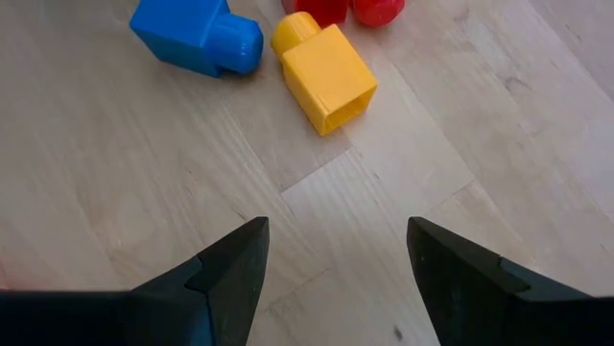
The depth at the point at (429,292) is 89 mm.
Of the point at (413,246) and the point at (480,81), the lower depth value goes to the point at (413,246).
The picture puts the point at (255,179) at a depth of 167 mm.
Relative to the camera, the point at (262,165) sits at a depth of 168 mm.
